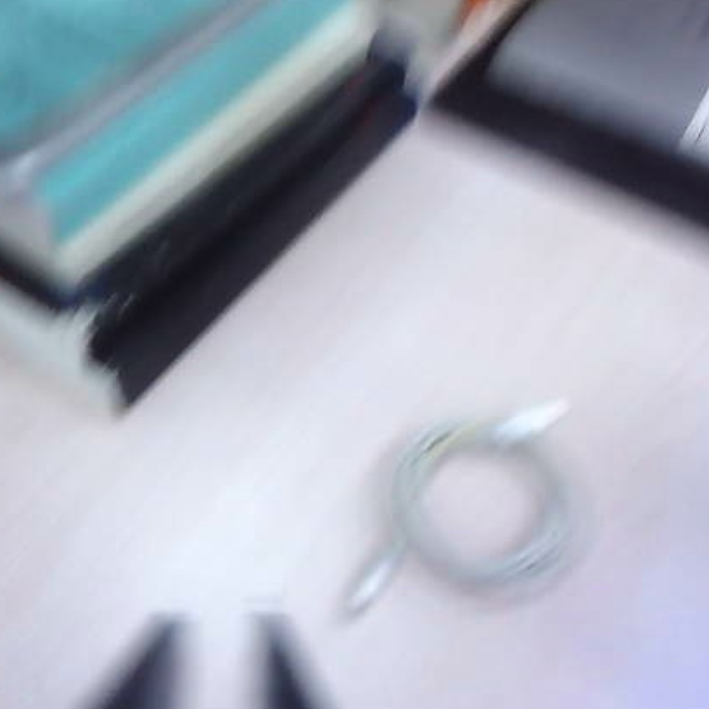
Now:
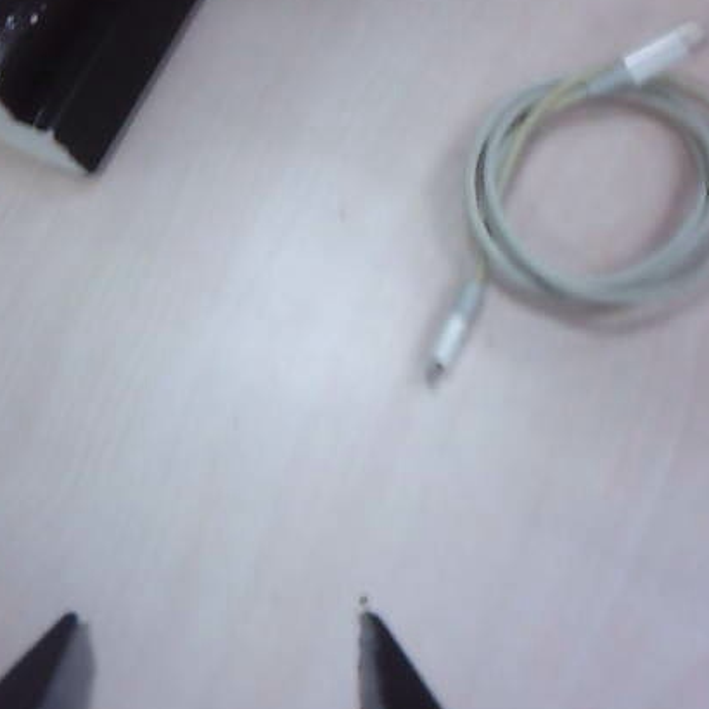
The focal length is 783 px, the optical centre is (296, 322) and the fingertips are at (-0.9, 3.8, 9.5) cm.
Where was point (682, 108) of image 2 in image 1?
[544, 457]
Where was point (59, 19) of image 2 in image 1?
[141, 304]
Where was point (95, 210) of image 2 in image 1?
[117, 440]
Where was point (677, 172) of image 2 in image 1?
[538, 500]
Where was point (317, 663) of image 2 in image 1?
out of view
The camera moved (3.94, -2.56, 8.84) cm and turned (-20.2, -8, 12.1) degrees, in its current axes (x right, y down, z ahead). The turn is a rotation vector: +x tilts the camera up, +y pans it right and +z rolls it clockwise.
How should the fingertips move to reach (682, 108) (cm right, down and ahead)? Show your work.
In image 1: (544, 457)
Lens distortion: small, but the point shifts too little to triangulate reliably
Depth by eye: about 24.5 cm
Right of the camera = (x - centre x) * depth / focal length = (682 - 296) * 24.5 / 783 = 12.1 cm
Down from the camera = (y - centre y) * depth / focal length = (108 - 322) * 24.5 / 783 = -6.7 cm
From the fingertips = (right, down, depth) - fingertips = (12.1, -6.7, 24.5) - (-0.9, 3.8, 9.5) = (13.0, -10.5, 15.0) cm
Between the fingers? no
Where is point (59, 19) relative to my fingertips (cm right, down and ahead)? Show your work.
In image 1: (141, 304)
Lens distortion: small
With the camera's turn undone = (141, 304) rotated by (20.2, 8, -12.1) degrees = (215, 42)
Disparity in x = 215 - 59 = 156 px
Pixels from centre = 215 - 296 = -81 px
Depth = (focal length * move right - pixels from centre * move ahead) / disparity = (783 * 3.94 - (-81) * 8.84) / 156 = (3085.02 - (-716.04)) / 156 = 3801.06 / 156 = 24.4 cm
Right of the camera = (x - centre x) * depth / focal length = (59 - 296) * 24.4 / 783 = -7.4 cm
Down from the camera = (y - centre y) * depth / focal length = (19 - 322) * 24.4 / 783 = -9.4 cm
From the fingertips = (right, down, depth) - fingertips = (-7.4, -9.4, 24.4) - (-0.9, 3.8, 9.5) = (-6.5, -13.2, 14.9) cm
Between the fingers? no
